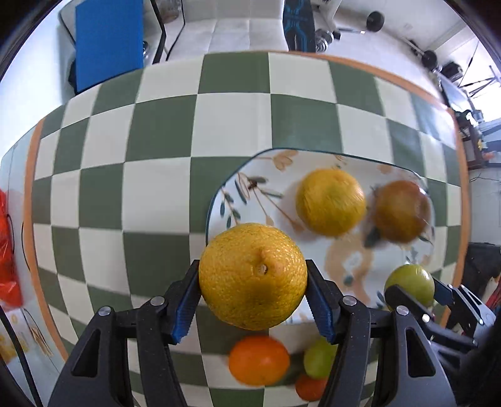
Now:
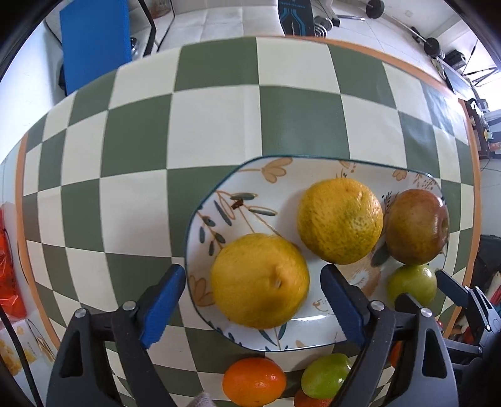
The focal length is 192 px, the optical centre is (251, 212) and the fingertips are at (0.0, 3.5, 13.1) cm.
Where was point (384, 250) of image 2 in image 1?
[375, 233]
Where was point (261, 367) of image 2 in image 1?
[266, 343]
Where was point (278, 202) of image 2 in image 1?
[284, 187]
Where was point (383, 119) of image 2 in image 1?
[373, 124]
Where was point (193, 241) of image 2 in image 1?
[215, 215]
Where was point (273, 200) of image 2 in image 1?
[281, 185]
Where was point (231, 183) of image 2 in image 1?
[248, 168]
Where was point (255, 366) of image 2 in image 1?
[261, 342]
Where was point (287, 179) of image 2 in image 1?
[293, 168]
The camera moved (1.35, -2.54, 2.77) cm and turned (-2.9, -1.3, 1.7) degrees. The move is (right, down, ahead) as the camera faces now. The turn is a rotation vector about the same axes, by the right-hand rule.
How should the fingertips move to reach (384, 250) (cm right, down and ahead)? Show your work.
Match in image 1: (375, 233)
Lens distortion: too large to triangulate
Depth by eye ≈ 15.0 cm
Right of the camera ≈ 12.7 cm
Down from the camera ≈ 3.6 cm
From the fingertips = (right, down, depth) - fingertips = (12.7, 3.6, 15.0) - (0.0, 3.5, 13.1) = (12.7, 0.1, 1.9) cm
Between the fingers? no
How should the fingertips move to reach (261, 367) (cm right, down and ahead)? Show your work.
Match in image 1: (266, 343)
Lens distortion: too large to triangulate
Depth by eye ≈ 13.6 cm
Right of the camera ≈ 0.9 cm
Down from the camera ≈ 14.4 cm
From the fingertips = (right, down, depth) - fingertips = (0.9, 14.4, 13.6) - (0.0, 3.5, 13.1) = (0.9, 10.9, 0.5) cm
Between the fingers? no
